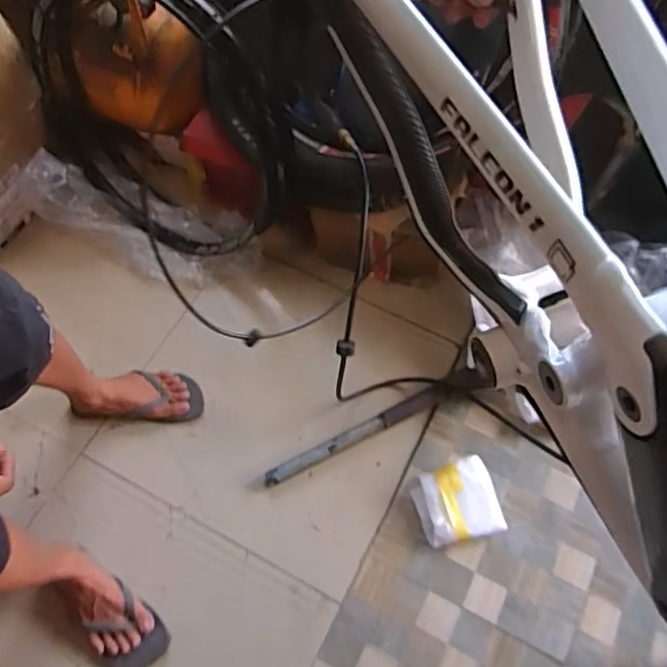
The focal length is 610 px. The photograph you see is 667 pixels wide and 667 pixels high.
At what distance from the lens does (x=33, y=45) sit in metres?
1.275

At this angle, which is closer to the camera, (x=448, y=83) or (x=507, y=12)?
(x=448, y=83)

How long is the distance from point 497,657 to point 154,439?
774 millimetres

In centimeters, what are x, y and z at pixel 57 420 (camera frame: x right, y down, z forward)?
(-57.0, 17.9, 125.5)

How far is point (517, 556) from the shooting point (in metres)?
1.160

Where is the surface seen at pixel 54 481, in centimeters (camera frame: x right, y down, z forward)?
(-54.8, 29.0, 119.3)

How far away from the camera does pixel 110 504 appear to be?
3.874 ft

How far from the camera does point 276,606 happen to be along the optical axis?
1.108 meters

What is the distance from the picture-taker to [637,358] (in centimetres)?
29.3

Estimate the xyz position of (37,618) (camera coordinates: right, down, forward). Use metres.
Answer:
(-0.526, 0.506, 1.078)

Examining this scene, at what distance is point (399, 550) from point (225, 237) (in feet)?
2.529

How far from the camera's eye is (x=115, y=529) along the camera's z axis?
115.7cm

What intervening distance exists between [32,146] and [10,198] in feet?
0.404

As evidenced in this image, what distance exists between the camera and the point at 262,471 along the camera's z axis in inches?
48.34

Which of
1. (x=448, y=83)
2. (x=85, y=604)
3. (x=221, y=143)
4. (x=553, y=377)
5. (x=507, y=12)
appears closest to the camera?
(x=448, y=83)

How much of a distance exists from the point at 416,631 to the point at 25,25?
1458 millimetres

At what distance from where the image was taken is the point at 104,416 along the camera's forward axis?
4.091ft

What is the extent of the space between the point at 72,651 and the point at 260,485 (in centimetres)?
43.0

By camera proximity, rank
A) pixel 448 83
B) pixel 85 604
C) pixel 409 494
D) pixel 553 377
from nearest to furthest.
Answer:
1. pixel 448 83
2. pixel 553 377
3. pixel 85 604
4. pixel 409 494

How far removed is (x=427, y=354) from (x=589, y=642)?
2.032 feet

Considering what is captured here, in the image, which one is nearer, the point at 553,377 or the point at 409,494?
the point at 553,377

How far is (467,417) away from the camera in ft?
4.206

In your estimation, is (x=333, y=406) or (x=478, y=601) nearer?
(x=478, y=601)
